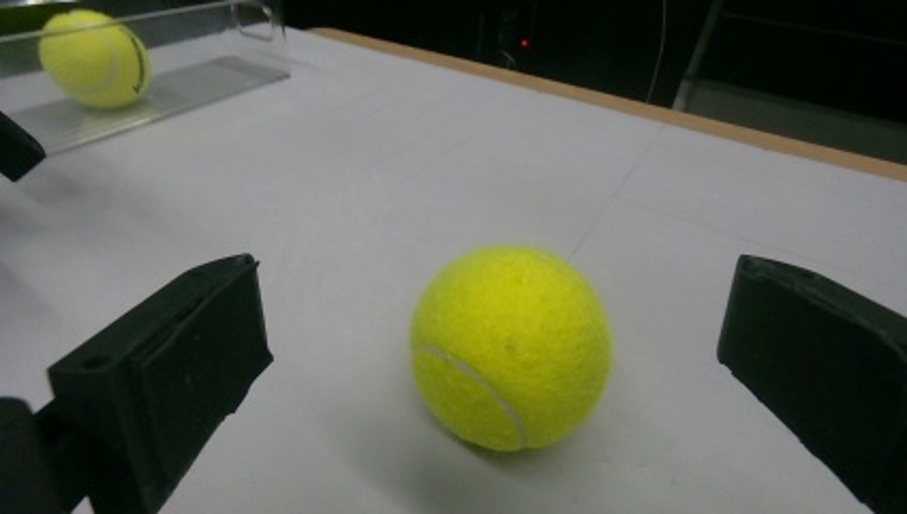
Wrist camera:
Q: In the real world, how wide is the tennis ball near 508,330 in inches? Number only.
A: 2.4
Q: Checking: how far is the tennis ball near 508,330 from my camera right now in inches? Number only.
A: 5.0
